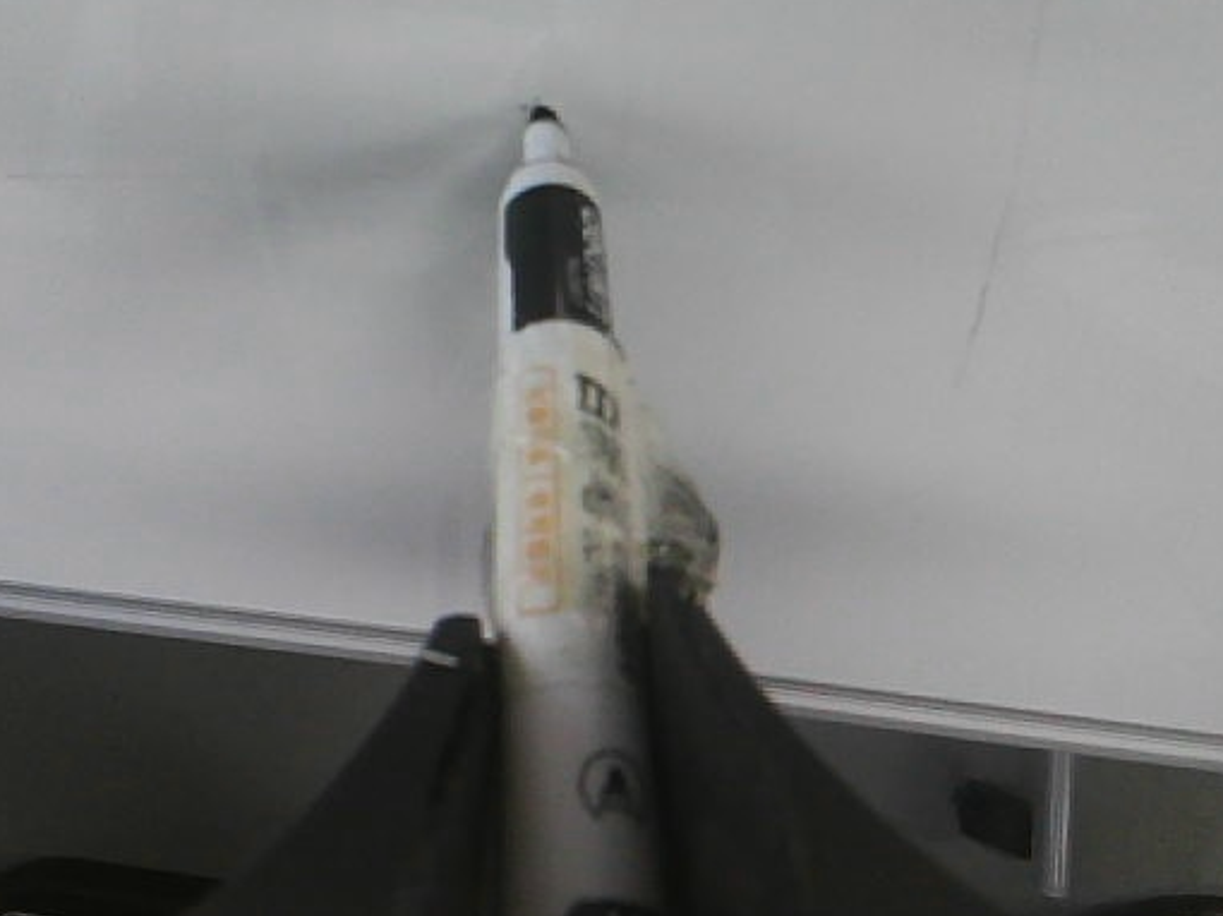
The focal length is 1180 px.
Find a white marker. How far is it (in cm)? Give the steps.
Location: (576, 473)
Edge pixels: (495, 545), (649, 547)
Span in the image = sqrt((649 - 495)^2 + (547 - 545)^2) = 154 px
Real span: about 1.5 cm
Distance = focal length * real span / span in the image = 1180 * 1.5 / 154 = 11.5 cm
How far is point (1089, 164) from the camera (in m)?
0.19
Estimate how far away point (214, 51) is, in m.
0.19
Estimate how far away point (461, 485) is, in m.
0.28
